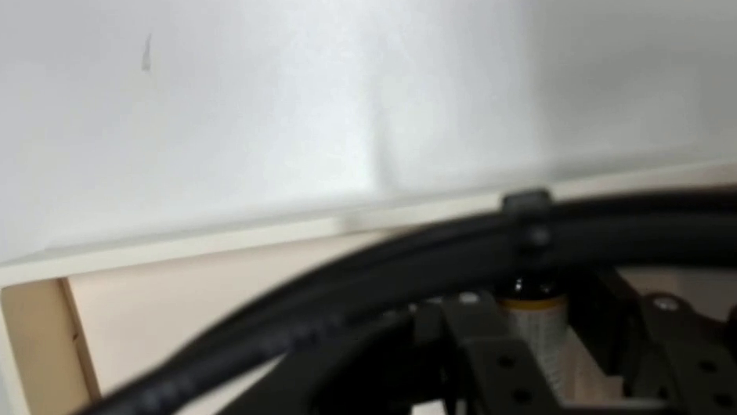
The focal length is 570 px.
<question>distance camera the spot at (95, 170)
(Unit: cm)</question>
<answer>21.3</answer>
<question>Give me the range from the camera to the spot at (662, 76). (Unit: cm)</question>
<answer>16.2</answer>
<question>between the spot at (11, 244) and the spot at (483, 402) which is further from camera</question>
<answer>spot at (11, 244)</answer>
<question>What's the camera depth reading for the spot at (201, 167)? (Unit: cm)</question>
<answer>20.3</answer>
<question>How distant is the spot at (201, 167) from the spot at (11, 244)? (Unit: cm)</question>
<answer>8.3</answer>
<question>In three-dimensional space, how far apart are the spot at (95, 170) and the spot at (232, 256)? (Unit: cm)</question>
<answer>5.8</answer>
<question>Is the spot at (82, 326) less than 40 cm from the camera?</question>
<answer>yes</answer>
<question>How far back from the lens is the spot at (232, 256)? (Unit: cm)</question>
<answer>20.3</answer>
